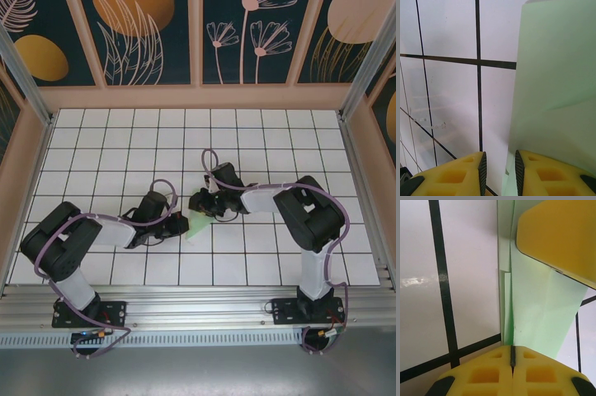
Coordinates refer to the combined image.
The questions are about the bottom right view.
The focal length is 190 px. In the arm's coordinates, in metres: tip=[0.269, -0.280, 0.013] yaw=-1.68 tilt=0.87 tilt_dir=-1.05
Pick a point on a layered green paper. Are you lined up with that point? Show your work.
Layered green paper: at (544, 305)
Spot straight below the gripper: (506, 353)
Error right in the image ≈ 0.032 m
Error up in the image ≈ 0.023 m
Image right, in the arm's axes = (cos(yaw), sin(yaw)) = (cos(-1.68), sin(-1.68)) = (-0.109, -0.994)
Image up, in the arm's axes = (-sin(yaw), cos(yaw)) = (0.994, -0.109)
Move = error right × image right + error up × image up = 0.032 × (-0.109, -0.994) + 0.023 × (0.994, -0.109) = (0.019, -0.034) m
Target = tip + move = (0.269, -0.280) + (0.019, -0.034) = (0.288, -0.314) m
Distance to move = √(0.019² + (-0.034)²) = 0.039 m
Lined up (within 0.02 m)? 0.039 ≥ 0.02, so no
